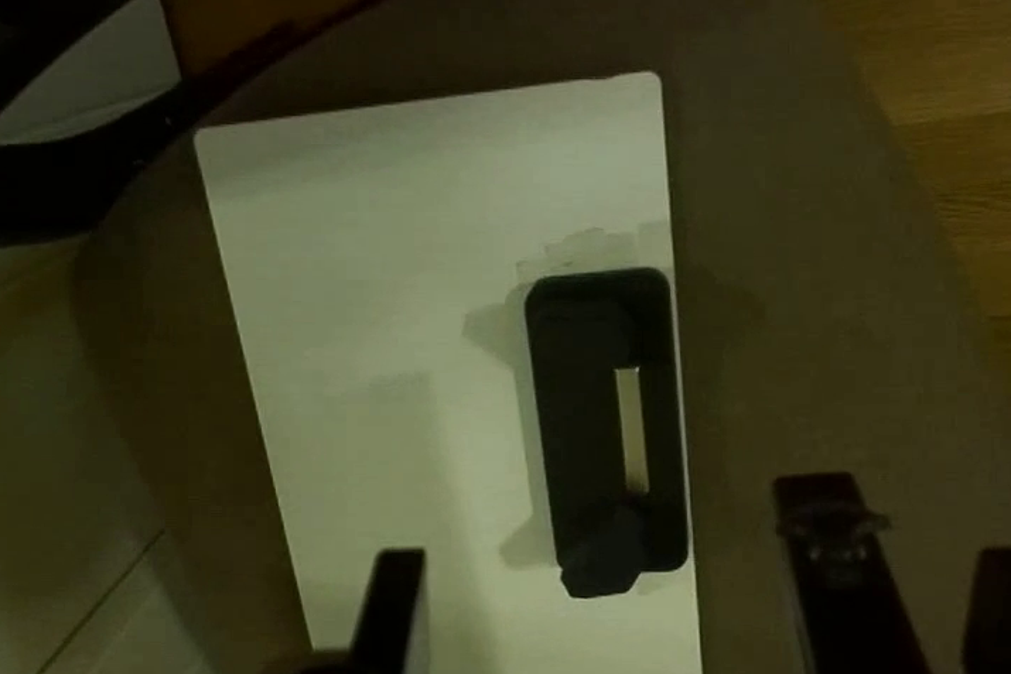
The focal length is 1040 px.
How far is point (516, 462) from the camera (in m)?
0.47
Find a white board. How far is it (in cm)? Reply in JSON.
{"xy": [364, 296], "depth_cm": 45.0}
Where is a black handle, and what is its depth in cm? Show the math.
Pixel: (576, 393)
Opposite edges: (594, 273), (626, 591)
Apparent size = sqrt((626 - 594)^2 + (591 - 273)^2) = 320 px
True size ≈ 13.4 cm
Depth = focal length * true size / apparent size = 1040 * 13.4 / 320 = 43.5 cm
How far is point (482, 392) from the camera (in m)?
0.46
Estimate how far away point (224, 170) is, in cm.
43.8
